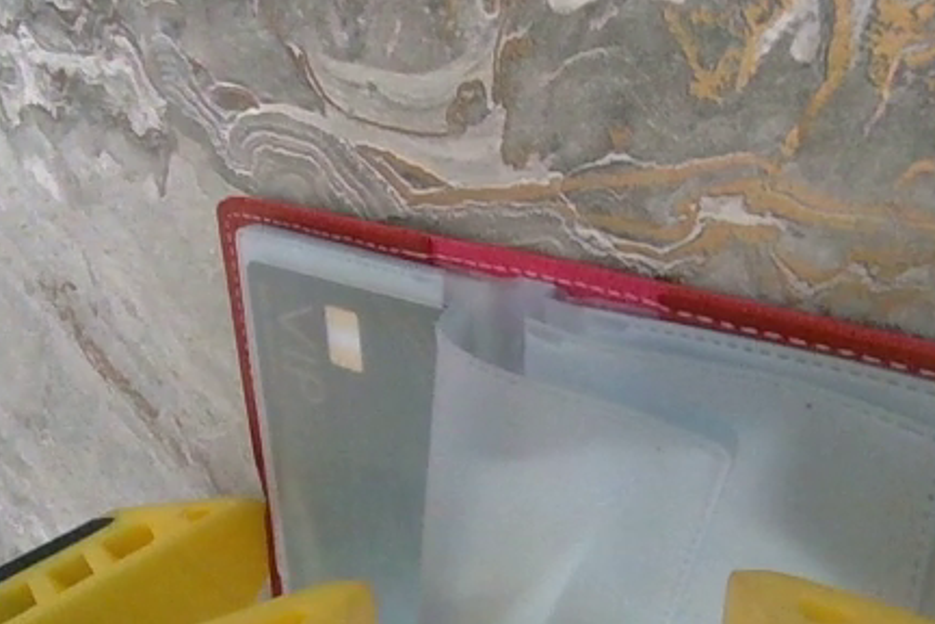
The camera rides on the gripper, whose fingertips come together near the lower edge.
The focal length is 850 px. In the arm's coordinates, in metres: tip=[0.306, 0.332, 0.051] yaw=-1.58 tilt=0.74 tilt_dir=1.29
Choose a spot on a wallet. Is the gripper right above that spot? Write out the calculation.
Wallet: pixel (546, 447)
Going straight down, the gripper lands at: (695, 511)
Offset right in the image ≈ -0.025 m
Offset up in the image ≈ 0.003 m
Image right, in the arm's axes = (cos(yaw), sin(yaw)) = (cos(-1.58), sin(-1.58)) = (-0.009, -1.000)
Image up, in the arm's axes = (-sin(yaw), cos(yaw)) = (1.000, -0.009)
Move = offset right × image right + offset up × image up = -0.025 × (-0.009, -1.000) + 0.003 × (1.000, -0.009) = (0.003, 0.025) m
Goal = tip + move = (0.306, 0.332) + (0.003, 0.025) = (0.309, 0.357) m
Distance to move = √(0.003² + 0.025²) = 0.025 m
Lined up (within 0.02 m)? 0.025 ≥ 0.02, so no
